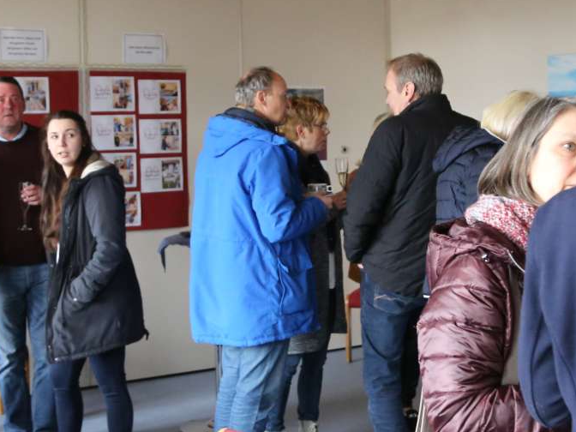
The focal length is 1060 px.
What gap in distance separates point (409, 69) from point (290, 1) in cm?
336

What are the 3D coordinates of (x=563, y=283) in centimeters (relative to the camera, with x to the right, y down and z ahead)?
(40, 10, 155)

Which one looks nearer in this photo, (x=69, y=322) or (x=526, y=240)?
(x=526, y=240)

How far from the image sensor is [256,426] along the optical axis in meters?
4.52

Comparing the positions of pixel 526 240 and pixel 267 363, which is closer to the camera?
pixel 526 240

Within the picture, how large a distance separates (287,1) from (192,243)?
3489mm

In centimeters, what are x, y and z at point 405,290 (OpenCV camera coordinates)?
(49, 31, 448)

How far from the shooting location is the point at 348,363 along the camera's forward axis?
758 cm

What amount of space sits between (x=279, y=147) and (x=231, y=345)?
0.86 metres

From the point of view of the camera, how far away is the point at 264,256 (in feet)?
14.6

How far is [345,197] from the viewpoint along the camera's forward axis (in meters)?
5.08

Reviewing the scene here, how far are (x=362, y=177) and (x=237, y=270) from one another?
659 millimetres

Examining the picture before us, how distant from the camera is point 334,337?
26.5ft

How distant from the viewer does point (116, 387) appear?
477 centimetres

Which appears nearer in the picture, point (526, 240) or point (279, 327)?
point (526, 240)

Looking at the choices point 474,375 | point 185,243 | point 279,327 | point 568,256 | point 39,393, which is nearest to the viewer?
point 568,256

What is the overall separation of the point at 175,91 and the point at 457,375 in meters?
5.51

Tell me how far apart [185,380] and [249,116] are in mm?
3240

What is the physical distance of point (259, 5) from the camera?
7.55 meters

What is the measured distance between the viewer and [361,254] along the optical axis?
4604 millimetres

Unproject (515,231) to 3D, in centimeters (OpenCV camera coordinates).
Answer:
(44, 3, 205)

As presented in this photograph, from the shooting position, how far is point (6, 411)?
5.39 m

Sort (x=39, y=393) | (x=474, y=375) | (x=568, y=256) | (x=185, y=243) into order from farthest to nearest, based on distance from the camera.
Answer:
(x=185, y=243), (x=39, y=393), (x=474, y=375), (x=568, y=256)
